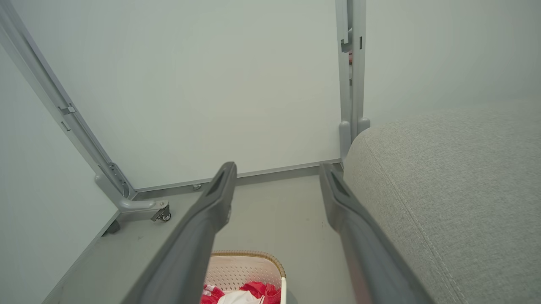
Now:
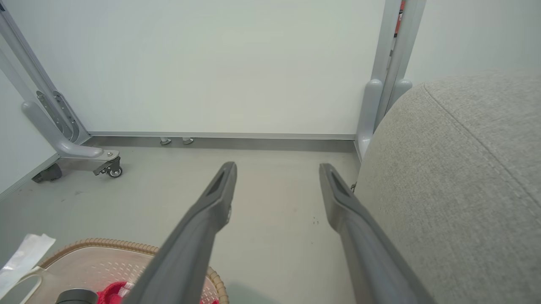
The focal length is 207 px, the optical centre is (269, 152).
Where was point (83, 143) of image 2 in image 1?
[133, 199]
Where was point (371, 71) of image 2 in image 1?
[340, 114]
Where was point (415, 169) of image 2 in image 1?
[360, 179]
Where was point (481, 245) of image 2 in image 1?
[379, 204]
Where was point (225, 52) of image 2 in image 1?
[241, 119]
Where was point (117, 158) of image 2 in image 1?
[167, 205]
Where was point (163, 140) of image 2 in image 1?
[195, 186]
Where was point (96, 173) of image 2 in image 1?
[153, 219]
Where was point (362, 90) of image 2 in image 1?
[337, 128]
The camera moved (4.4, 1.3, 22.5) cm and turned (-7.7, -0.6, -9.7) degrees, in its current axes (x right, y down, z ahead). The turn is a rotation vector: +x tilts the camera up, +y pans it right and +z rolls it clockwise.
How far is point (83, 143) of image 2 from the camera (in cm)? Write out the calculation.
Match in image 1: (133, 199)
Lens distortion: too large to triangulate
Depth by eye: about 74.2 cm
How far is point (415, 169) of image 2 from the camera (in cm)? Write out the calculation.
Match in image 1: (360, 179)
Lens distortion: small
With the camera's turn undone = (360, 179) rotated by (7.7, 0.6, 9.7) degrees = (358, 166)
Shift in x = 358 - 415 = -57 px
Pixels from centre = 358 - 269 = 89 px
Depth = (focal length * move right - pixels from centre * move ahead) / shift = (207 * 4.4 - 89 * 22.5) / (-57) = (910.8 - 2002.5) / (-57) = -1091.7 / (-57) = 19.2 cm
